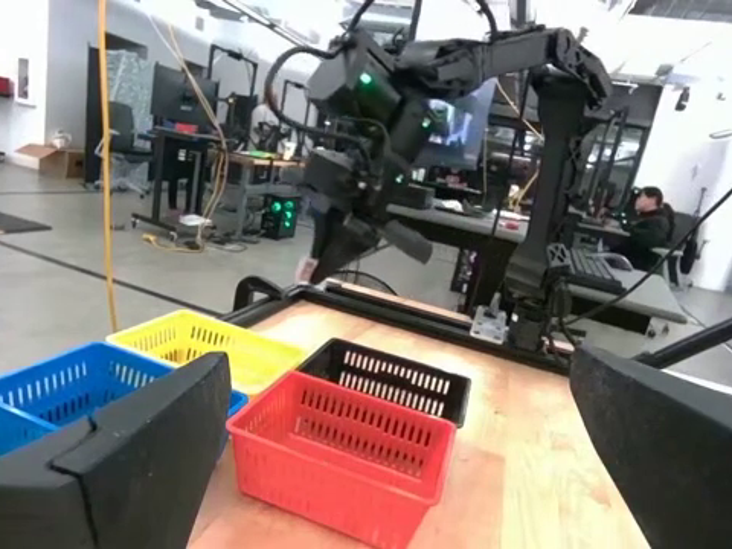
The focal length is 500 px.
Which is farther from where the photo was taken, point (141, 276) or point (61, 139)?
point (61, 139)

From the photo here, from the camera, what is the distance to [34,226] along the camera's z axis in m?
3.566

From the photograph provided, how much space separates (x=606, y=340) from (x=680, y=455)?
1.052 metres

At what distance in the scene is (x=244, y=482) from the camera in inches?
13.43

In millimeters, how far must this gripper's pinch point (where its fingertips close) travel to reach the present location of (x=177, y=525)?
53

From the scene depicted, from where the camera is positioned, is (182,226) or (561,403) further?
(182,226)

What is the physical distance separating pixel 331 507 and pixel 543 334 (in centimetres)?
51.1

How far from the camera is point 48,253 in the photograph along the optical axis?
10.032 feet

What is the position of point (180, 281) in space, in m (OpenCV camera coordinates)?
(-1.161, 0.043, 3.054)

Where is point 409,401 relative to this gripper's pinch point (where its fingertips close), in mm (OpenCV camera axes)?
(38, 113, 407)

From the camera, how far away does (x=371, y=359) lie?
0.525m

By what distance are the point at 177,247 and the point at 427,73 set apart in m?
3.656

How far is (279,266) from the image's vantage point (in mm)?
3855

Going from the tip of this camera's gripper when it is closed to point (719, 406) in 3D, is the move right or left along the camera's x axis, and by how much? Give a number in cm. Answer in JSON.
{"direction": "right", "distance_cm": 4.6}

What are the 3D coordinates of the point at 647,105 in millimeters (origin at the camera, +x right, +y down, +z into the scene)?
(2456, -1473, 4369)

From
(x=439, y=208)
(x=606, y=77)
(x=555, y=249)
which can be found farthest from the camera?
(x=439, y=208)

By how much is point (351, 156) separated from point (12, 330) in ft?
7.624

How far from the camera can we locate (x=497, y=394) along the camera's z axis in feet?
2.015

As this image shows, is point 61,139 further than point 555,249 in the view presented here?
Yes

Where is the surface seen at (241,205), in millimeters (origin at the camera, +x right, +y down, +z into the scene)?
(-1097, -611, 4326)

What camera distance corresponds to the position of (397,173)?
0.479 m

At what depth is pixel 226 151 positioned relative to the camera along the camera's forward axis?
3995mm

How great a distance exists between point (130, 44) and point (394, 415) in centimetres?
513.9

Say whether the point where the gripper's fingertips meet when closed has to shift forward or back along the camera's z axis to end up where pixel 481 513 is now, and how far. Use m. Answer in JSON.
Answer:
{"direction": "forward", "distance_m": 0.277}

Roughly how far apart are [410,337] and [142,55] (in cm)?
483.5

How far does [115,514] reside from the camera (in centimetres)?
6.4

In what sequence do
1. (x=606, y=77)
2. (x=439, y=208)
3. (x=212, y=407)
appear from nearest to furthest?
(x=212, y=407), (x=606, y=77), (x=439, y=208)
